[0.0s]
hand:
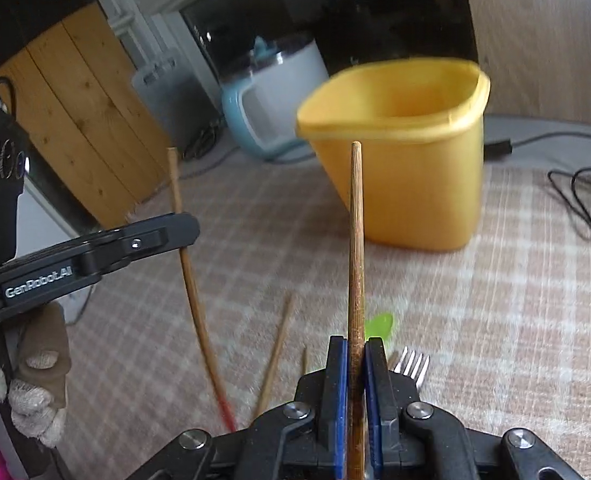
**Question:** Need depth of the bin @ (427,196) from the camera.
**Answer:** About 22.8 centimetres.

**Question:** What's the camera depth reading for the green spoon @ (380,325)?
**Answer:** I'd estimate 25.4 centimetres.

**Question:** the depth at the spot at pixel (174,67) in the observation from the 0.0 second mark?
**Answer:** About 65.6 centimetres.

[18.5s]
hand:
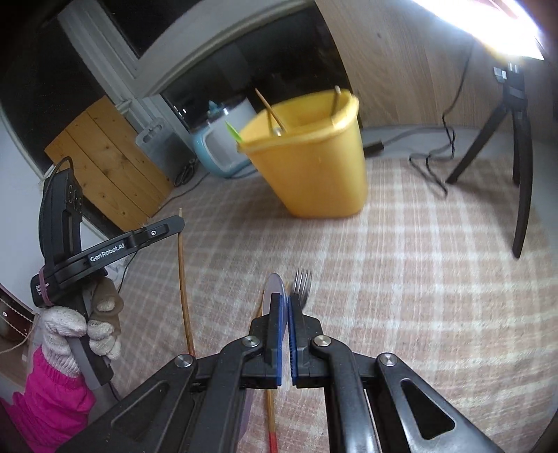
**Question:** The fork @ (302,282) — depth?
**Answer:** The fork @ (302,282) sits about 24.9 centimetres away.

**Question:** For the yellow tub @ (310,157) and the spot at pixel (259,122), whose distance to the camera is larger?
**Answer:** The more distant is the spot at pixel (259,122).

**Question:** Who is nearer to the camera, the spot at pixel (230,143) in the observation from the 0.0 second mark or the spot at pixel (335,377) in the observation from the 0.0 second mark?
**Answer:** The spot at pixel (335,377) in the observation from the 0.0 second mark, by the look of it.

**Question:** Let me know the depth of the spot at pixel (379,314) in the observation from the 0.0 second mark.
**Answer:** About 26.4 centimetres from the camera.

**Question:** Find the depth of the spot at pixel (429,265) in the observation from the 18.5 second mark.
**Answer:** Depth: 19.2 centimetres.

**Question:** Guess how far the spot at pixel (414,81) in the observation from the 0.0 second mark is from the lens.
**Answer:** Its depth is about 25.8 centimetres.

